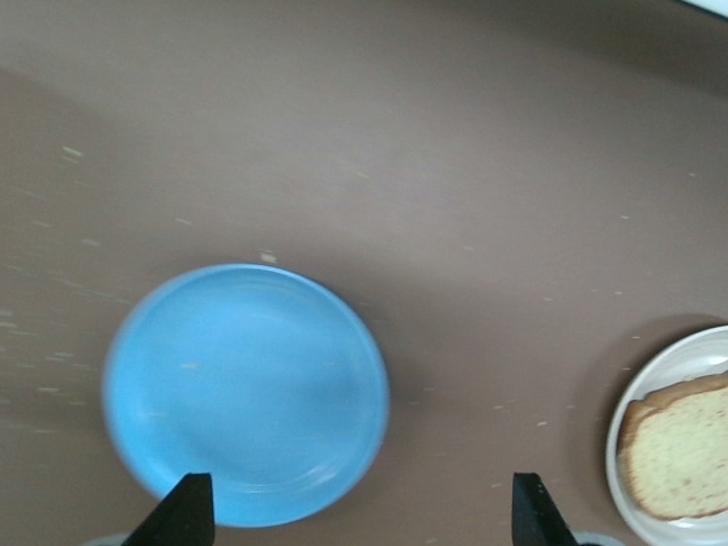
The left/right displacement of the blue plate located at (245, 376) relative to the tool tip is 105 mm to the left.
The gripper's remaining advance to be level with the bread slice located at (707, 442) is 229 mm.
Ignoring sideways offset, the blue plate located at (245, 376) is ahead of the fingertips along the approach axis by 217 mm.
